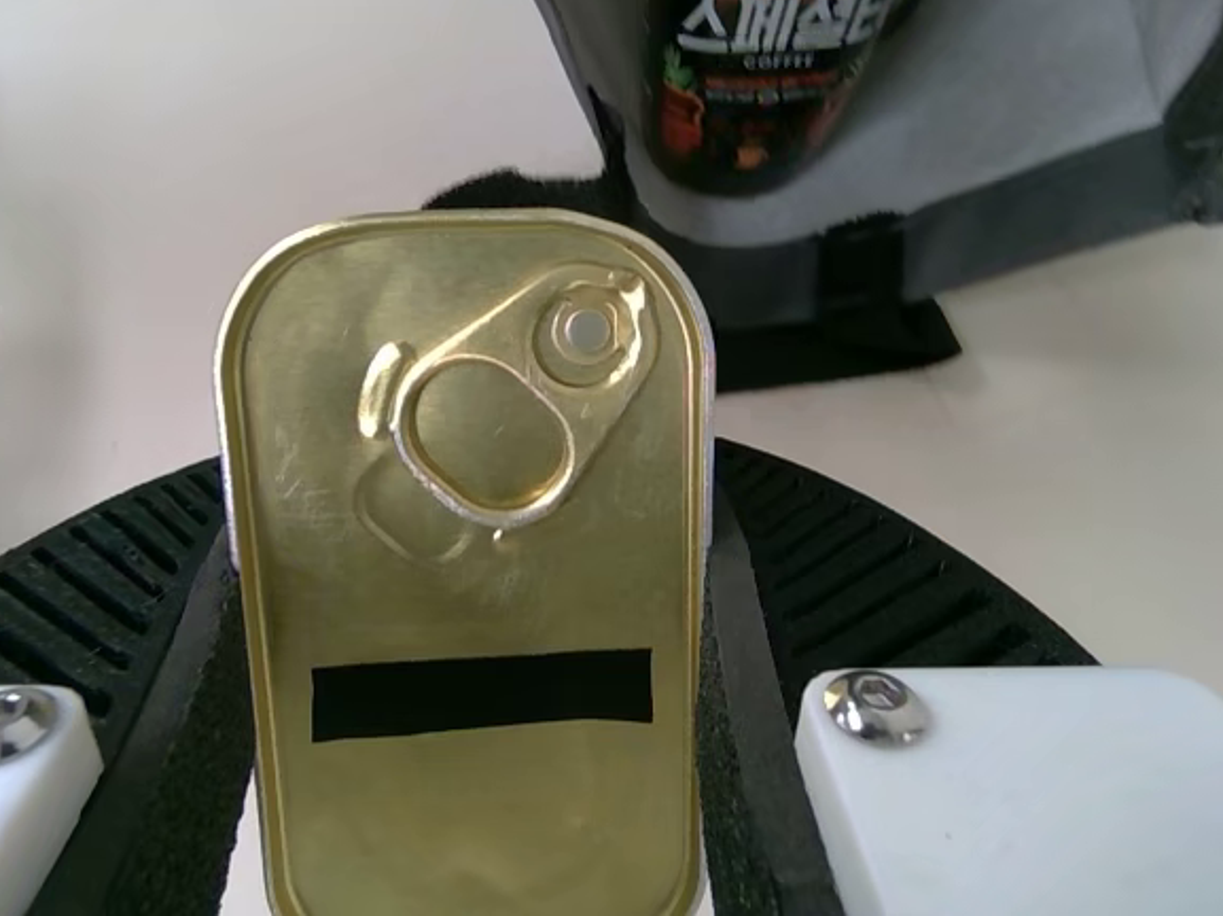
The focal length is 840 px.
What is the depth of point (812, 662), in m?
0.07
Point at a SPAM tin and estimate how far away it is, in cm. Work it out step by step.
Position in the image: (471, 586)
Endpoints: (238, 562), (704, 562)
Apparent span = 704 - 238 = 466 px
Actual span ~ 5.1 cm
Distance from the camera = focal length * actual span / apparent span = 840 * 5.1 / 466 = 9.2 cm
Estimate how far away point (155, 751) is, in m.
0.07
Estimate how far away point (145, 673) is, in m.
0.07
